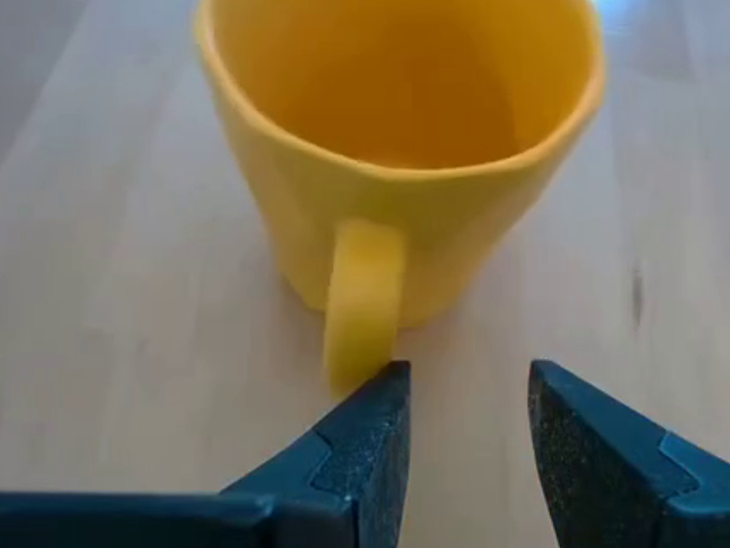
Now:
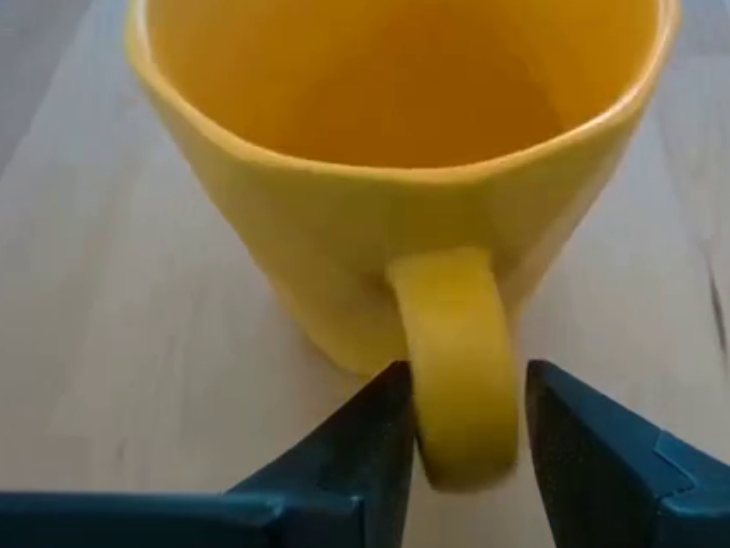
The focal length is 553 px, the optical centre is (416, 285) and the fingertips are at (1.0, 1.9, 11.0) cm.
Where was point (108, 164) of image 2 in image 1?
[138, 98]
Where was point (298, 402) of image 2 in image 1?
[276, 331]
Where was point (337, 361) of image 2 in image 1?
[306, 302]
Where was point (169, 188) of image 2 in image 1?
[192, 127]
